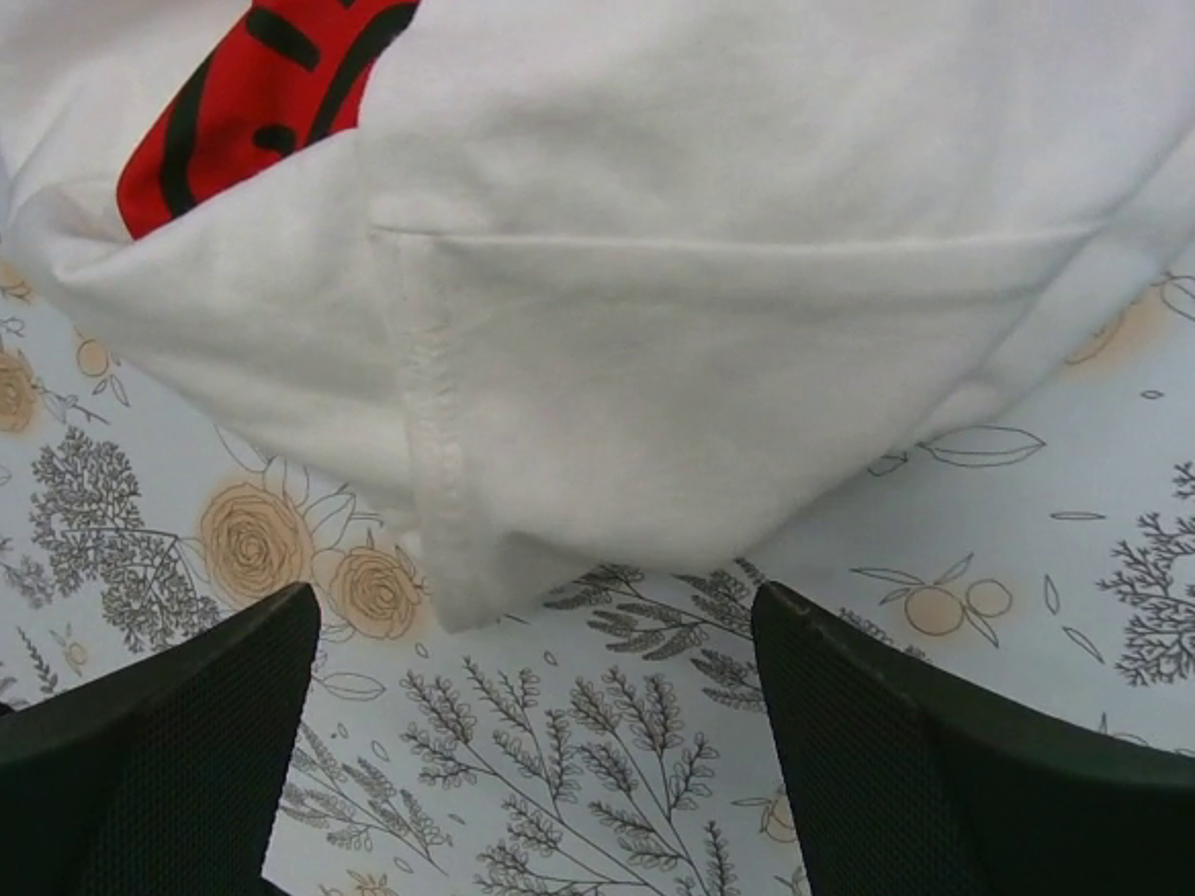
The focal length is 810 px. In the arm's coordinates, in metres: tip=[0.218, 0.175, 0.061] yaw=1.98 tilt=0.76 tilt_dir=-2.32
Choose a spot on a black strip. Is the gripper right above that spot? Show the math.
Black strip: at (275, 29)
Going straight down, the gripper lands at: (583, 562)
Gap right in the picture ≈ -0.061 m
Gap up in the picture ≈ 0.109 m
Picture right, in the arm's axes = (cos(yaw), sin(yaw)) = (cos(1.98), sin(1.98)) = (-0.398, 0.917)
Picture up, in the arm's axes = (-sin(yaw), cos(yaw)) = (-0.917, -0.398)
Move = gap right · picture right + gap up · picture up = -0.061 · (-0.398, 0.917) + 0.109 · (-0.917, -0.398) = (-0.076, -0.099) m
Goal = tip + move = (0.218, 0.175) + (-0.076, -0.099) = (0.142, 0.076) m
Distance to move = √((-0.076)² + (-0.099)²) = 0.125 m
Lined up (within 0.02 m)? 0.125 ≥ 0.02, so no
